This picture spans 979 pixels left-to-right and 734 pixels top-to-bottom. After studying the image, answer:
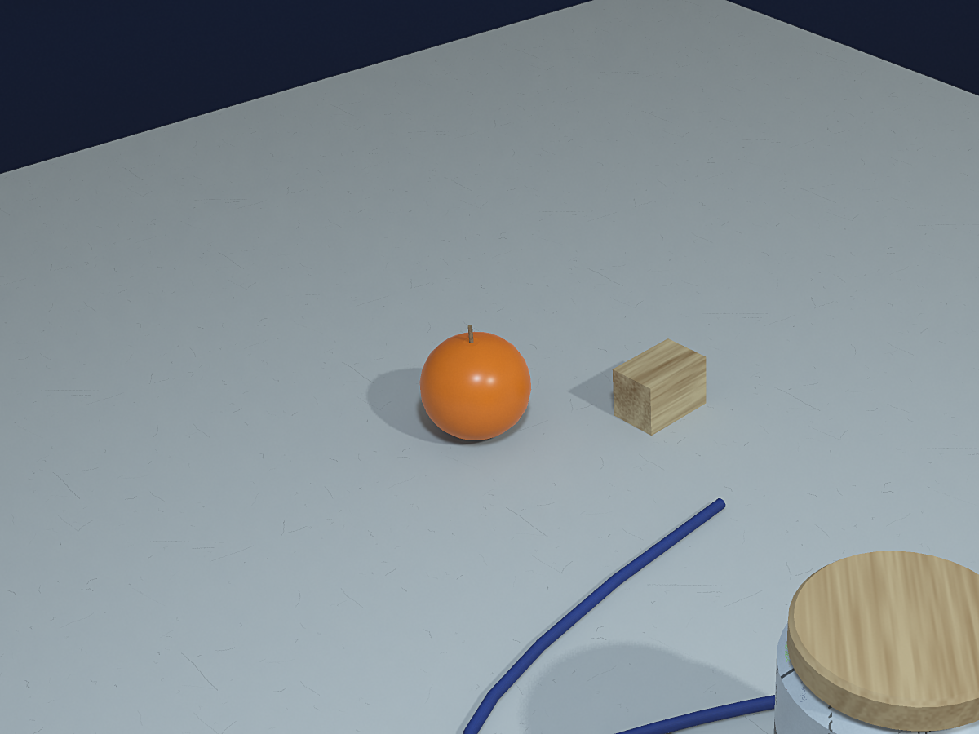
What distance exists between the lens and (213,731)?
0.702 metres

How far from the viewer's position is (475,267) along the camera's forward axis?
105.2 centimetres

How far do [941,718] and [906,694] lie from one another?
0.014m

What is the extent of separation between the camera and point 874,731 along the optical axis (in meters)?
0.532

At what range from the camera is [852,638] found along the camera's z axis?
54.7 cm

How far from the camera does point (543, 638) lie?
729 millimetres

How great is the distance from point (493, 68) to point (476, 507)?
2.048 feet

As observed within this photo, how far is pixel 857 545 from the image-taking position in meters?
0.779

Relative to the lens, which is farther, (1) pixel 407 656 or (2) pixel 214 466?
(2) pixel 214 466

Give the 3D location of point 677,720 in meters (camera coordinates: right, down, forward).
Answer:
(0.082, 0.153, 0.679)

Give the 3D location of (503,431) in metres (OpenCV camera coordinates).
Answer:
(0.008, 0.036, 0.869)

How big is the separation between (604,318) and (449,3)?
257.8 cm

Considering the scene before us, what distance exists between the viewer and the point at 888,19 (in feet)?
10.403

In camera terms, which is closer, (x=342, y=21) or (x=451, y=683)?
(x=451, y=683)

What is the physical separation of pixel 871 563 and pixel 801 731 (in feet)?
0.228

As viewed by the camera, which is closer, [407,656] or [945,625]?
[945,625]

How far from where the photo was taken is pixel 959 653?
1.763 ft
